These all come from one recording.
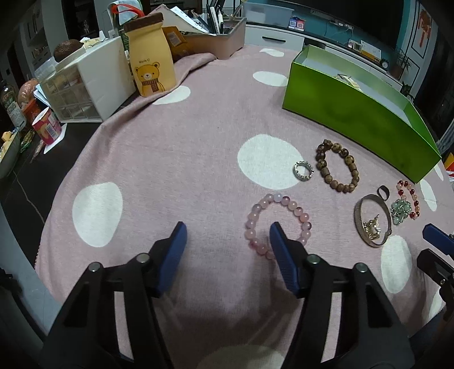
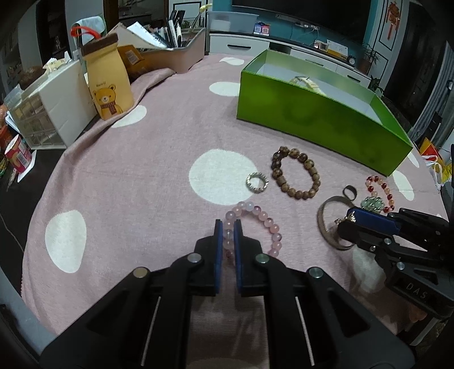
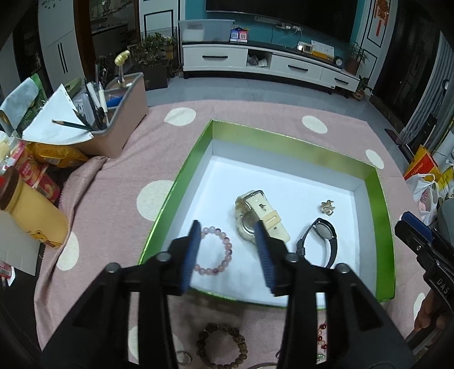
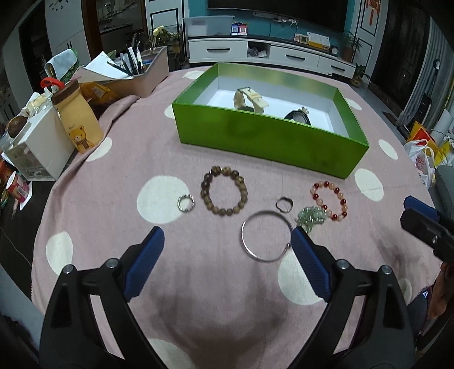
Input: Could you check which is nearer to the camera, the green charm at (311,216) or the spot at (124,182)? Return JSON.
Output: {"value": "green charm at (311,216)"}
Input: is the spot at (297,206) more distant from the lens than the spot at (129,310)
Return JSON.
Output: {"value": true}
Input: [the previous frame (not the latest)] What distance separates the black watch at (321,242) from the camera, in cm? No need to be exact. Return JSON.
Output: {"value_cm": 21}
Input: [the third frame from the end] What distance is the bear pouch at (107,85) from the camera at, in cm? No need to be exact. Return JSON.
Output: {"value_cm": 19}
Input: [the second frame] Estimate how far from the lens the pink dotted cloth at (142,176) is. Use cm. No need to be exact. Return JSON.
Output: {"value_cm": 17}
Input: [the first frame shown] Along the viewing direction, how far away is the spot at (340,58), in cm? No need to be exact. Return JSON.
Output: {"value_cm": 24}
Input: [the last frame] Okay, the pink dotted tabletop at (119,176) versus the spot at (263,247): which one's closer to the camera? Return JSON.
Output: {"value": "spot at (263,247)"}
